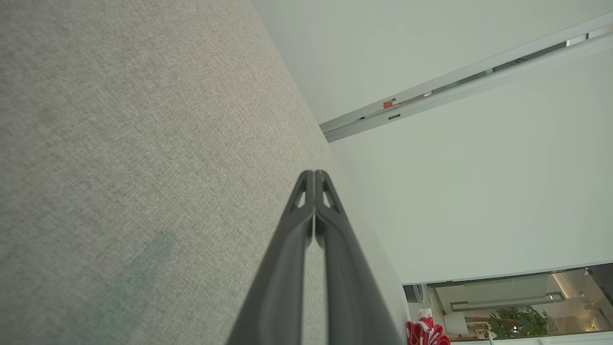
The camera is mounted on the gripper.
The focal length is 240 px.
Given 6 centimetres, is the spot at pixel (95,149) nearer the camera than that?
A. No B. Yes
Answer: A. No
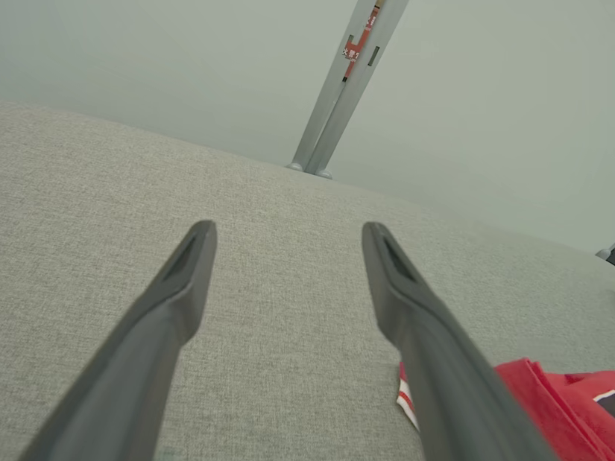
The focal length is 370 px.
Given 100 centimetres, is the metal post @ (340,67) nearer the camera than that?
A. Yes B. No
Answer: A. Yes
